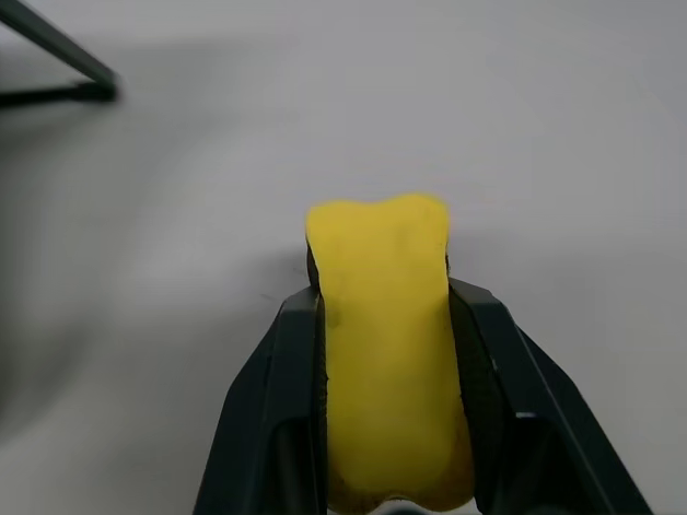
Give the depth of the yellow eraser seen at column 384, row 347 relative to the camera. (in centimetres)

Roughly 8.3 cm.

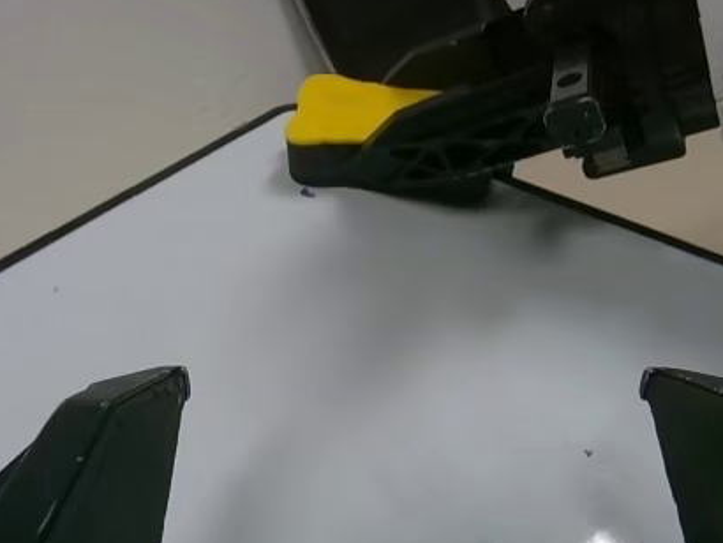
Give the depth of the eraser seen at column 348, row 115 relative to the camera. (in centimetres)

Roughly 23.3 cm.

